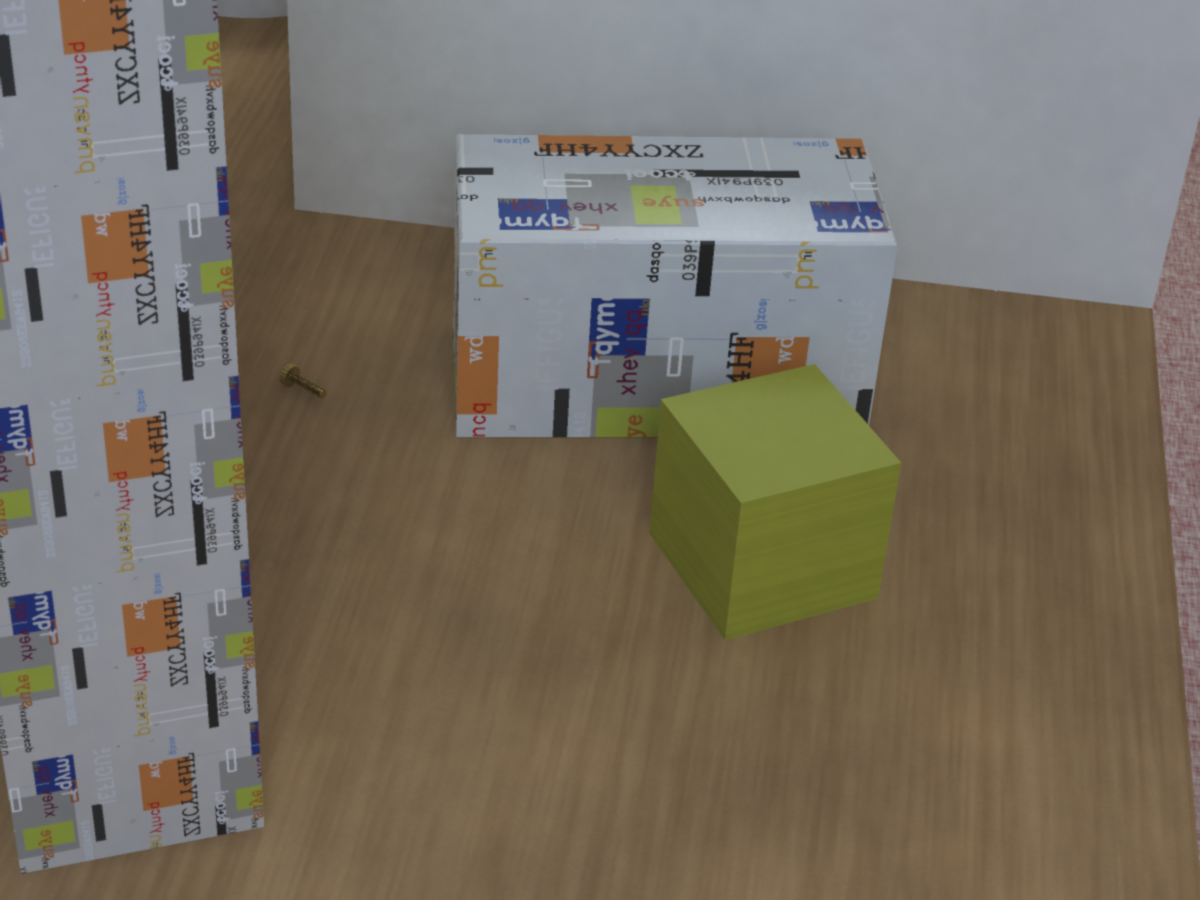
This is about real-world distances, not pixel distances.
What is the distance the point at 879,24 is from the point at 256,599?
0.273m

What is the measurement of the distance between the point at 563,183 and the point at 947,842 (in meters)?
0.230

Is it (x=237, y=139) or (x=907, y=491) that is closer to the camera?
(x=907, y=491)

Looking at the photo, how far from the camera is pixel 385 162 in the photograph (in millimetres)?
770

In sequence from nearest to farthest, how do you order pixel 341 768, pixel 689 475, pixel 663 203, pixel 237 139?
pixel 341 768
pixel 689 475
pixel 663 203
pixel 237 139

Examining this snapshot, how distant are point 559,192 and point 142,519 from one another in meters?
0.220

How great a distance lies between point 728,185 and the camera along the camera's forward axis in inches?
26.55

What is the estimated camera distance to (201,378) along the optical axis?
46.9 cm

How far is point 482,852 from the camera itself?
554mm

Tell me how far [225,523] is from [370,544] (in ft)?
0.499

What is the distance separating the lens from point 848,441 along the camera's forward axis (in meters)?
0.614

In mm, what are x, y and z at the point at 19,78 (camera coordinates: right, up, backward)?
(-108, 69, -415)

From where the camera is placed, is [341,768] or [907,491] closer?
[341,768]

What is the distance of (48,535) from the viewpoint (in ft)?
1.578

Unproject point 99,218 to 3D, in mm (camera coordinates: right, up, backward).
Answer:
(-98, 45, -438)

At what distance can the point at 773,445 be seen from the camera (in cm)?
61.1

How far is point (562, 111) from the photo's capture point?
29.48 inches
